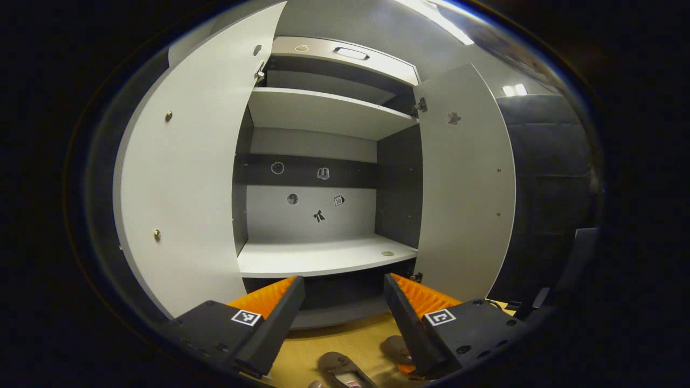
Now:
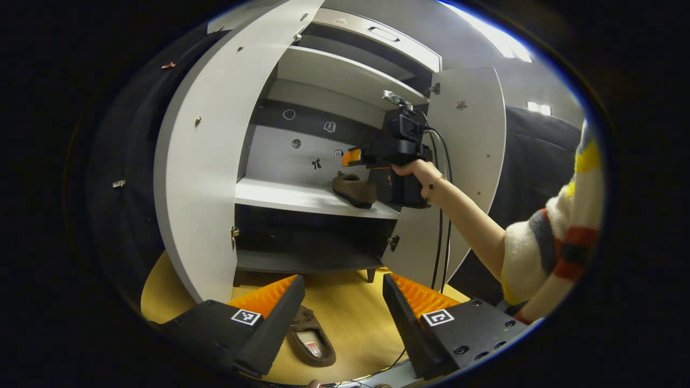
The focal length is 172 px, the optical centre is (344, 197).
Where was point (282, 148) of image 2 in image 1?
[279, 207]
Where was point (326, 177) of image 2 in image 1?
[332, 228]
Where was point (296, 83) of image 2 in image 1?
[276, 129]
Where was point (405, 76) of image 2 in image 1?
[385, 98]
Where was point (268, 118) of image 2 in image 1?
[257, 176]
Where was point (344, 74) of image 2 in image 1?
[322, 113]
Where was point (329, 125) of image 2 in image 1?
[322, 172]
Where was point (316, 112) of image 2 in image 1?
[304, 159]
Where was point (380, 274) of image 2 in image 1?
hidden
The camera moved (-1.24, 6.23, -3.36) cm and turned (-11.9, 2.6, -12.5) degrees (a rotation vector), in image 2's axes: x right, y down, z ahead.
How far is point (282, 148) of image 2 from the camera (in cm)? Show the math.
Match in image 1: (279, 207)
Lens distortion: too large to triangulate
Estimated depth: about 57.4 cm
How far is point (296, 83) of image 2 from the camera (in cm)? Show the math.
Match in image 1: (276, 129)
Lens distortion: too large to triangulate
Estimated depth: about 50.3 cm
